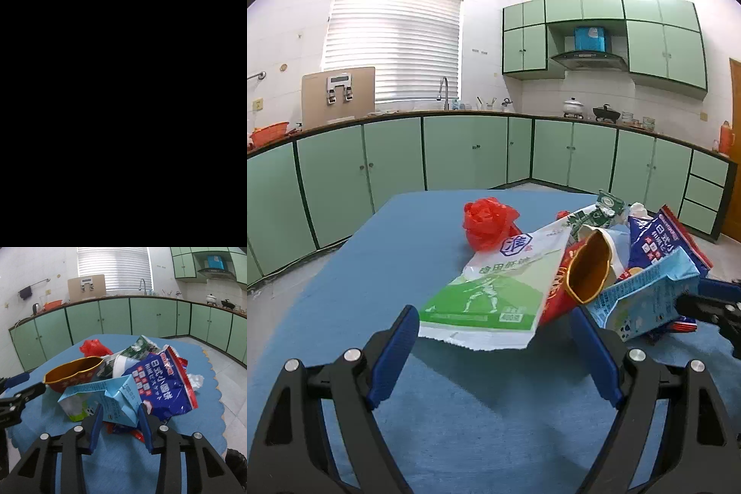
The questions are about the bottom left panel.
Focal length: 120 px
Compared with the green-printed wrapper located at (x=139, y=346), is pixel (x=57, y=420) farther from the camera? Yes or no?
no

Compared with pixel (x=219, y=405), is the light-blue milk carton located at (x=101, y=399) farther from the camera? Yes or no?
no

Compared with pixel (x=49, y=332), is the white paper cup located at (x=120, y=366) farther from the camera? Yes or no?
no

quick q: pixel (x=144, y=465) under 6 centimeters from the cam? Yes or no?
no

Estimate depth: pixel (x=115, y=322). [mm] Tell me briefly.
The depth of pixel (x=115, y=322) is 1533 millimeters.

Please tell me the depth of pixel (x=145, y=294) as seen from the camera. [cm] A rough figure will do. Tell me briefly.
The range from the camera to pixel (x=145, y=294) is 185 centimeters.

